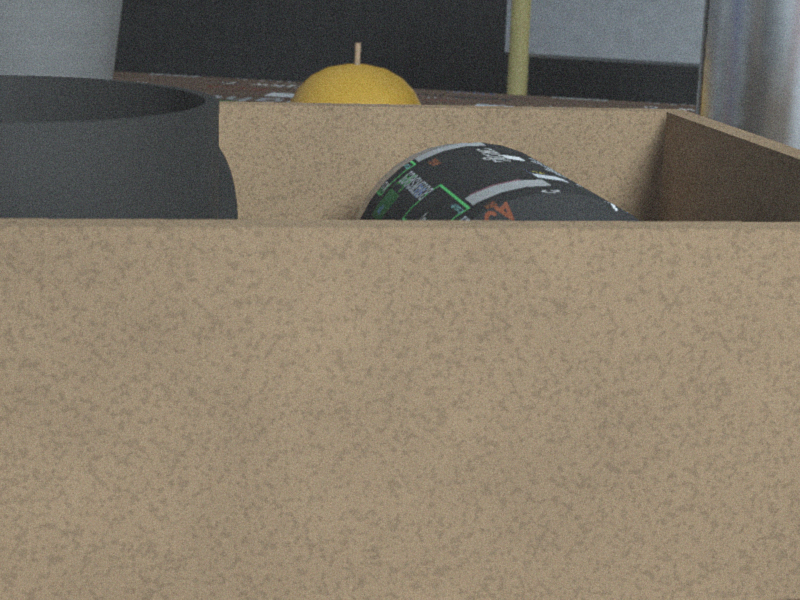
Is the spot at pixel (281, 556) nearer than 41 cm to the camera or not?
Yes.

Guess how far the spot at pixel (389, 100) is from the lens. Round it.
About 75 cm.

What's the depth of the spot at pixel (513, 3) in this frame? Round it.
About 225 cm.

How far off is the spot at pixel (301, 366) from whoever took this picture? Round it.
About 29 cm.

From where this photo was taken, how far away is the spot at pixel (541, 463)? Round it.
About 31 cm.

How far into the scene is the spot at pixel (731, 477), counting from the camera? Round it.
About 31 cm.

Estimate the camera's range to the spot at pixel (390, 482). Round it.
About 30 cm.

